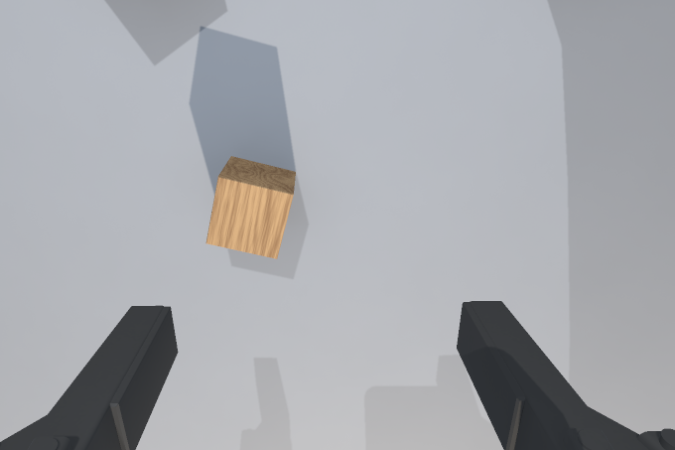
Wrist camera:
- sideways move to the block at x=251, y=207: left by 1.2 inches
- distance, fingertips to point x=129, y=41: 6.4 inches
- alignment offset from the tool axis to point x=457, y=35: right by 2.7 inches, up by 3.2 inches
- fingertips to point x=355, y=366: 6.7 inches
